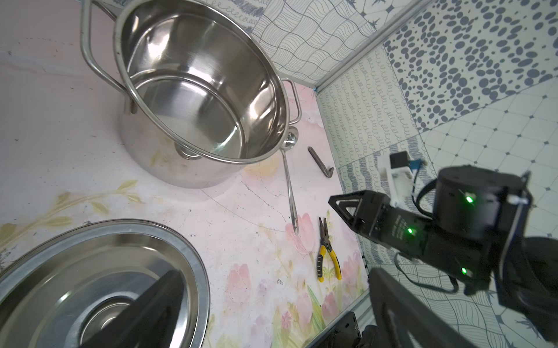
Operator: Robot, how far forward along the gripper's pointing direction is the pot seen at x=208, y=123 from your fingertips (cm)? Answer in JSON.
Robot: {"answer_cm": 38.6}
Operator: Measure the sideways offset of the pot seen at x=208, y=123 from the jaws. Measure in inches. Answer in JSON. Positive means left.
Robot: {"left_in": 6.1}
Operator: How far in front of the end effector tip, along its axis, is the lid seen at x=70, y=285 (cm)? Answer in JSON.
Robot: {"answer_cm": 9.5}
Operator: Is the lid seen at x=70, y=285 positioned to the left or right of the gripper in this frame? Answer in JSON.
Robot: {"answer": "left"}
